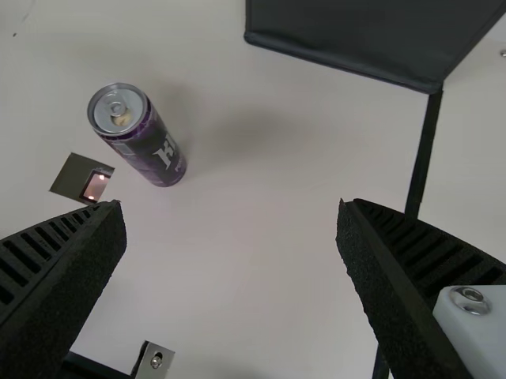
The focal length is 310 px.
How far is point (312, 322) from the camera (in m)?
0.362
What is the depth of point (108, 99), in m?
0.278
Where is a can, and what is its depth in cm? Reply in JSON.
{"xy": [123, 118], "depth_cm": 27.5}
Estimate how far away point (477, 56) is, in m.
0.464
